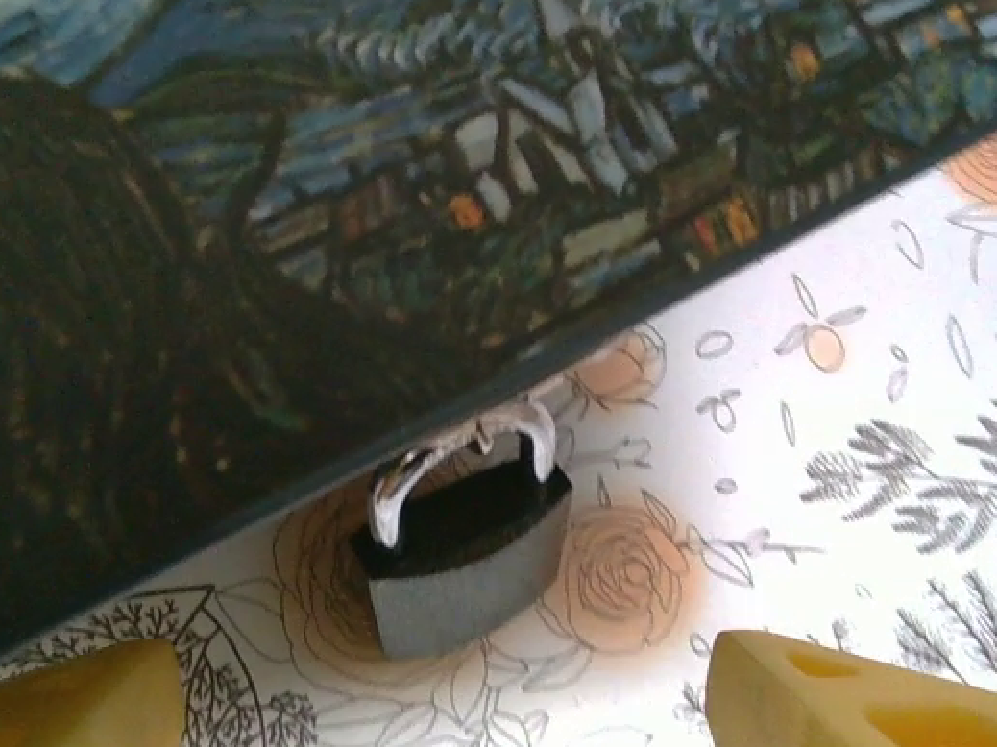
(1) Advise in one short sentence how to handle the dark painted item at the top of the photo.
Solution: Hold it by its edges so the painted picture doesn't get scratched.
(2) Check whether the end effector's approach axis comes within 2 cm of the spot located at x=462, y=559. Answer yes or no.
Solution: yes
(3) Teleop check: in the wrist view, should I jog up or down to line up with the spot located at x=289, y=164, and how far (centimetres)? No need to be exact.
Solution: up 6
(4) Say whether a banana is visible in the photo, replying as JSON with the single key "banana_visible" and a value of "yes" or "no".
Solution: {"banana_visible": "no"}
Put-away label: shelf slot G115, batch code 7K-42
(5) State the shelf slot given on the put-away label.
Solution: Slot G115
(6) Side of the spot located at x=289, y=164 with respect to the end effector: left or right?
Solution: left
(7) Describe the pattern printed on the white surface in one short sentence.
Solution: It has line-drawn flowers and leaves, with some blooms tinted peach.
